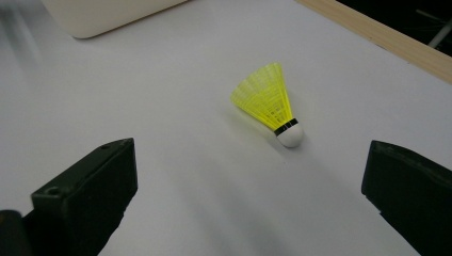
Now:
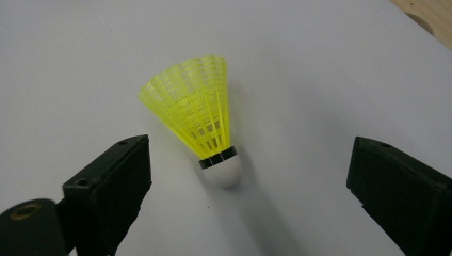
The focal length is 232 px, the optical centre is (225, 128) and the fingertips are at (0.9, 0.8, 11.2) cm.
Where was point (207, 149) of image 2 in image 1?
[278, 122]
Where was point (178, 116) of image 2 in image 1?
[257, 104]
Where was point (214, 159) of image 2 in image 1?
[284, 126]
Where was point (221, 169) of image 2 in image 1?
[289, 132]
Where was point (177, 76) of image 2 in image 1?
[253, 80]
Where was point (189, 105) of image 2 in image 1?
[262, 96]
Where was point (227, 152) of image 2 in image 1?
[291, 121]
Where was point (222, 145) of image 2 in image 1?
[287, 118]
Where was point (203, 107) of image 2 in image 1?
[273, 94]
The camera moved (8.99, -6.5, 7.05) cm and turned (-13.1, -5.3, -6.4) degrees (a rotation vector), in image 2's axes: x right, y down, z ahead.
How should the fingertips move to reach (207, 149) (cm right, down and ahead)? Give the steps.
In image 1: (278, 122)
Lens distortion: small
With the camera's turn undone = (278, 122) rotated by (13.1, 5.3, 6.4) degrees = (307, 74)
Shift in x = 307 - 207 = 100 px
Pixels from centre = 307 - 225 = 82 px
Depth = (focal length * move right - pixels from centre * move ahead) / shift = (232 * 8.99 - 82 * 7.05) / 100 = (2085.68 - 578.1) / 100 = 1507.58 / 100 = 15.1 cm
Right of the camera = (x - centre x) * depth / focal length = (207 - 225) * 15.1 / 232 = -1.2 cm
Down from the camera = (y - centre y) * depth / focal length = (149 - 128) * 15.1 / 232 = 1.4 cm
Offset = (right, down, depth) - fingertips = (-1.2, 1.4, 15.1) - (0.9, 0.8, 11.2) = (-2.1, 0.6, 3.9) cm
Would closing now pinch that exact spot? no
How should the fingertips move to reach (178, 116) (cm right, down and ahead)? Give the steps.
In image 1: (257, 104)
Lens distortion: small
With the camera's turn undone = (257, 104) rotated by (13.1, 5.3, 6.4) degrees = (287, 53)
Shift in x = 287 - 178 = 109 px
Pixels from centre = 287 - 225 = 62 px
Depth = (focal length * move right - pixels from centre * move ahead) / shift = (232 * 8.99 - 62 * 7.05) / 109 = (2085.68 - 437.1) / 109 = 1648.58 / 109 = 15.1 cm
Right of the camera = (x - centre x) * depth / focal length = (178 - 225) * 15.1 / 232 = -3.1 cm
Down from the camera = (y - centre y) * depth / focal length = (116 - 128) * 15.1 / 232 = -0.8 cm
Offset = (right, down, depth) - fingertips = (-3.1, -0.8, 15.1) - (0.9, 0.8, 11.2) = (-4.0, -1.6, 3.9) cm
Would closing now pinch that exact spot? no
